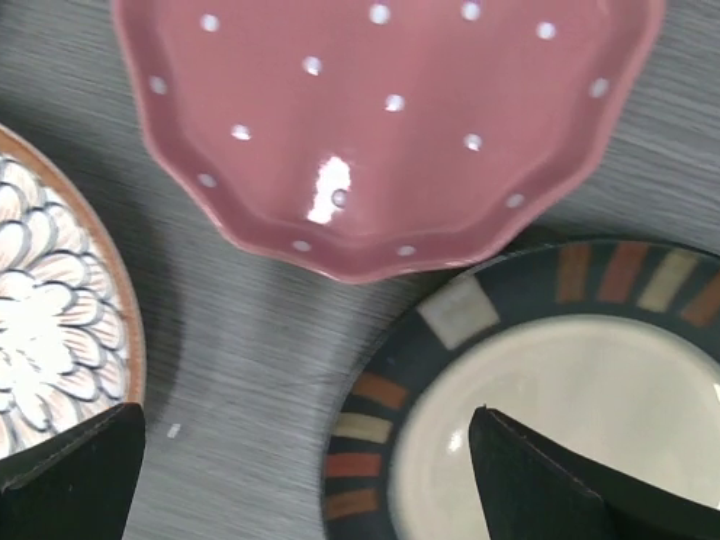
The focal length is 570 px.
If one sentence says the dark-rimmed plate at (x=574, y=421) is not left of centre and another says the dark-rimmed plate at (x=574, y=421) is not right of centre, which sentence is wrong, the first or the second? The second
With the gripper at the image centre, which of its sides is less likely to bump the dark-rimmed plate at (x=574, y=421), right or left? Left
